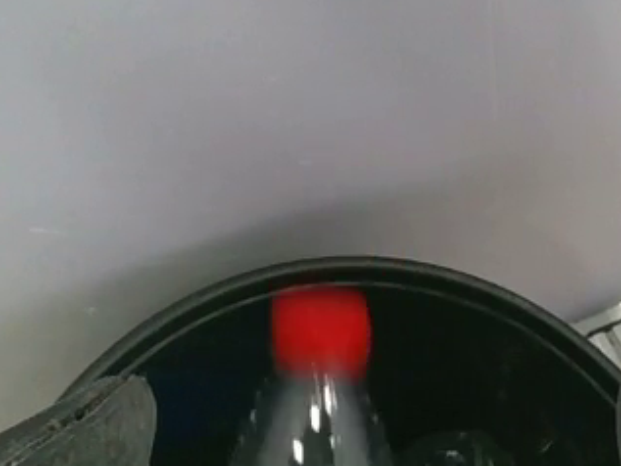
viewer distance to the point at [298, 210] (m) = 0.280
Euclidean the point at [592, 128]–the point at [616, 116] (m) = 0.010
measured depth of the point at [592, 128] (m) = 0.314
camera-to-point at [616, 116] distance (m) = 0.312
the point at [142, 139] depth value (m) = 0.213
greater camera distance (the point at [559, 233], the point at [140, 241]) = point at [559, 233]
the point at [467, 233] observed depth (m) = 0.360
